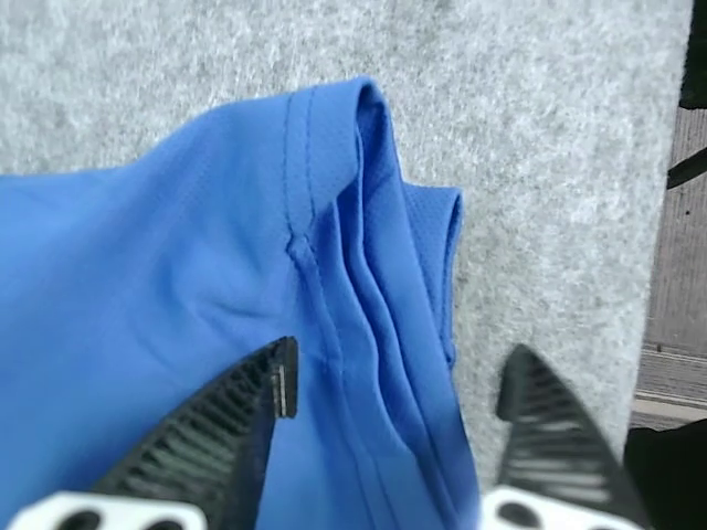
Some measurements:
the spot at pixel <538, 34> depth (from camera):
156 mm
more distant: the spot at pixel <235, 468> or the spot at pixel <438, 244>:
the spot at pixel <438, 244>
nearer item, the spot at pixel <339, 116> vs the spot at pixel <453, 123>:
the spot at pixel <339, 116>
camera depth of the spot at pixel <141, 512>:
73 mm
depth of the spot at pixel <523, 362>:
108 mm
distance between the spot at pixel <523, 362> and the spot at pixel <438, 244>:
43 mm
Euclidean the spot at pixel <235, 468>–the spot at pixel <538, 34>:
149 mm
